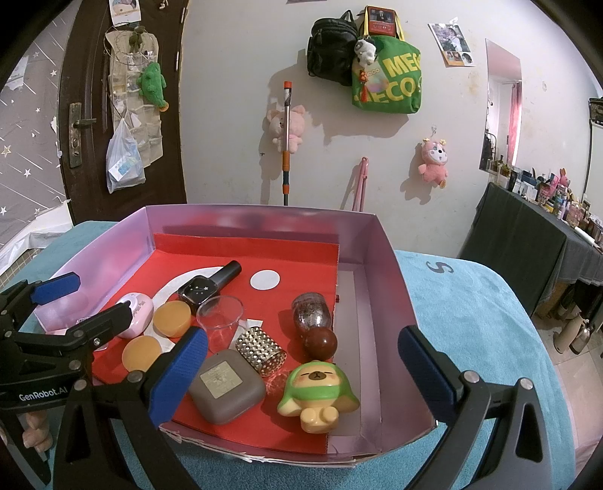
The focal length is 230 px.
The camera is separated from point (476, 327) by 189 millimetres.
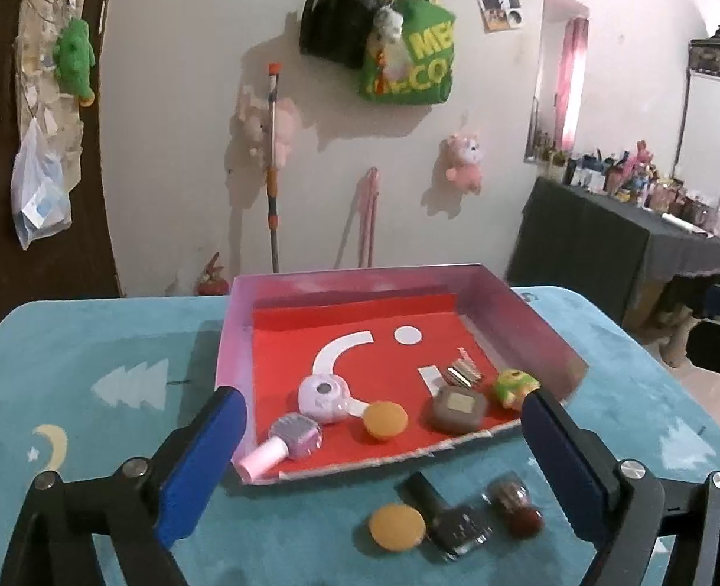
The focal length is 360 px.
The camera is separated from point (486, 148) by 1370 millimetres.
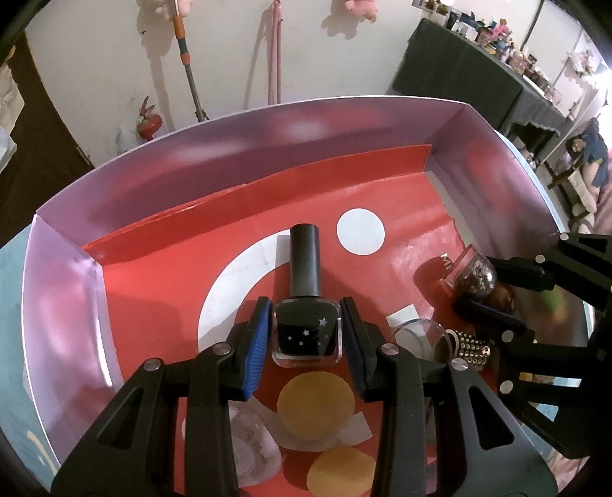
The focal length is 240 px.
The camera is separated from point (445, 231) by 152 millimetres.
